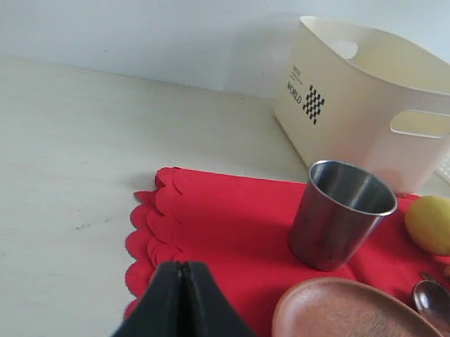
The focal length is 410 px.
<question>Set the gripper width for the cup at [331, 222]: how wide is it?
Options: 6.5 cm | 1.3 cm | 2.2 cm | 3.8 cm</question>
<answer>6.5 cm</answer>
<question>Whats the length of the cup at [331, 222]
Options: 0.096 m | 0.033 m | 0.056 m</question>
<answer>0.096 m</answer>
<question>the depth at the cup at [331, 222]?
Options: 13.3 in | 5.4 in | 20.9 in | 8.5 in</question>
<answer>13.3 in</answer>
